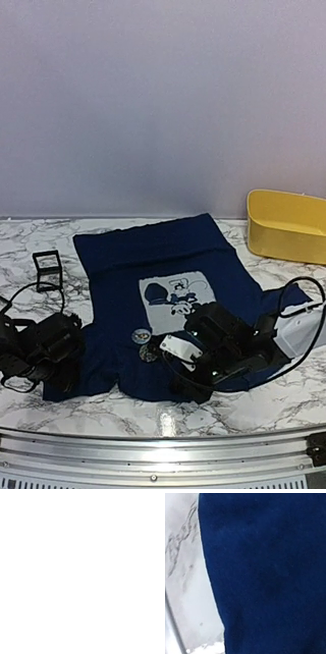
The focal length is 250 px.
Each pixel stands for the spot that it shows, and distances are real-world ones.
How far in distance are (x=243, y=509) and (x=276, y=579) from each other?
0.04 meters

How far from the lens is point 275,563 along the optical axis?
0.337ft

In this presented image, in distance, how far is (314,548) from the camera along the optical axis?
0.316ft

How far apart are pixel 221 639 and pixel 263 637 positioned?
0.03 meters

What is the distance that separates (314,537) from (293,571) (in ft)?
0.05

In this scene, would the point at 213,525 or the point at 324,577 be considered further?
the point at 213,525

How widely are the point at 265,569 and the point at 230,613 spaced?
25mm

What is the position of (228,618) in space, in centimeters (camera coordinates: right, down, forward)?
(-0.8, 2.0, 10.9)

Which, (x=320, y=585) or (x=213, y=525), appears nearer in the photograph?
(x=320, y=585)

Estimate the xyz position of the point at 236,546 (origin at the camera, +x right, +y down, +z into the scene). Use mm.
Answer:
(-4, -12, 110)

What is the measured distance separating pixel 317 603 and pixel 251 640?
0.105 feet

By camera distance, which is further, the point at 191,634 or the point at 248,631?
the point at 191,634

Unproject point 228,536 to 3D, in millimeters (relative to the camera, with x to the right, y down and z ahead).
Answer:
(-8, -17, 112)

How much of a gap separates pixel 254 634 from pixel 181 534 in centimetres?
6.6

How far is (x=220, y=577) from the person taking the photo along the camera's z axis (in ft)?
0.37

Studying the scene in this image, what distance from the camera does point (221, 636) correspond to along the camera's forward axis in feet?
0.38

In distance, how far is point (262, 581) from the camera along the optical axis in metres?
0.10

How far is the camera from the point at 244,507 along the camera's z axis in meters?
0.11

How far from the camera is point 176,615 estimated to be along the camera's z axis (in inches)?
5.15

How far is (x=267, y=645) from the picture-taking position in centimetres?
10.0

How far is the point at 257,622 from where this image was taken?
103mm
